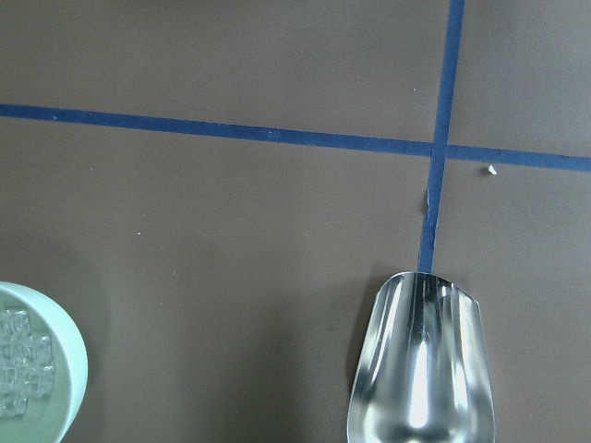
Is the spot at pixel (440, 248) nearer than 800 mm to the camera or not? Return a boolean.

true

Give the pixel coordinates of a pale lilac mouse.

This photo doesn't show any pale lilac mouse.

